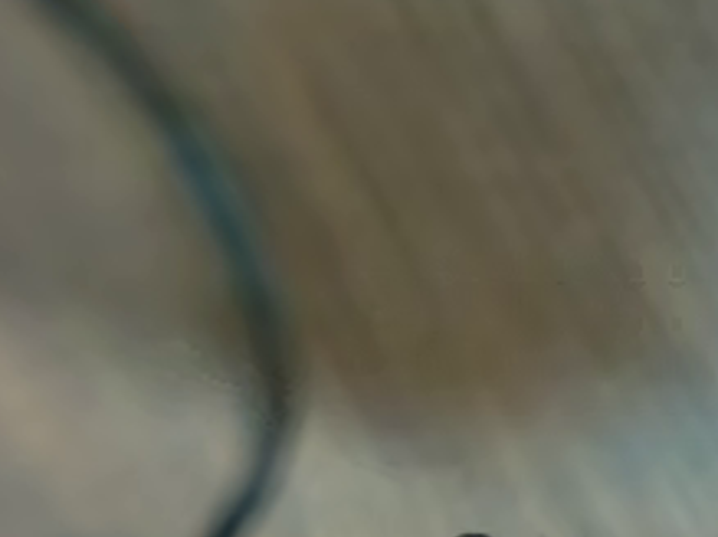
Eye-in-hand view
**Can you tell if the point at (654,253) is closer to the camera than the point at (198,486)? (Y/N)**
Y

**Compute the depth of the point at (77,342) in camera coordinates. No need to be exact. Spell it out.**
One hundred seventy-nine millimetres

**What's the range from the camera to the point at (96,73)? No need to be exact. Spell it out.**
One hundred sixty-six millimetres

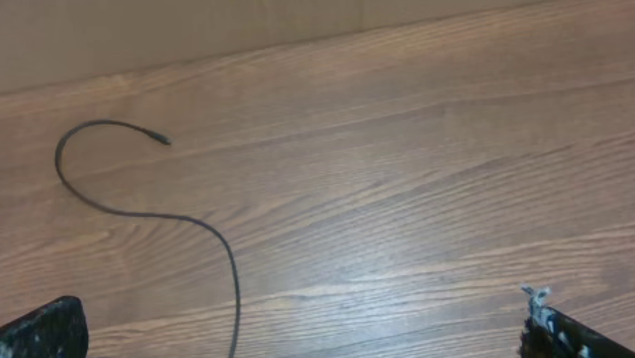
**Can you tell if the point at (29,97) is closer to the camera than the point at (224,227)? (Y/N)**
N

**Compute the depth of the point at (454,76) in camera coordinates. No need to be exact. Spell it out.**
Six hundred seventy-two millimetres

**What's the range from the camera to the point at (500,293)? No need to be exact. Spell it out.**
Five hundred forty-four millimetres

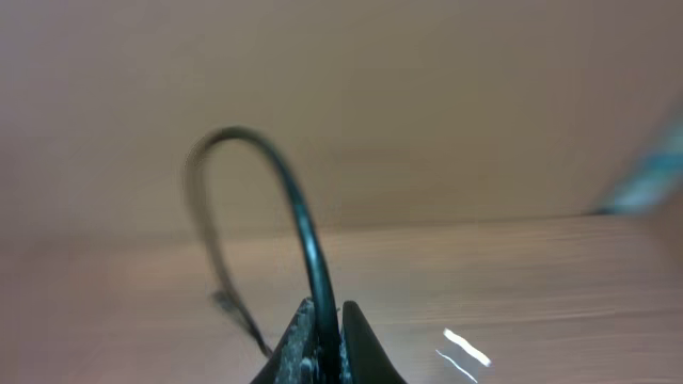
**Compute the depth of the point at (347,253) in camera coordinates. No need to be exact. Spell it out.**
Five hundred fifty-seven millimetres

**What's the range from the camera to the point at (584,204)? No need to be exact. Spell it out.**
Five hundred eighty-one millimetres

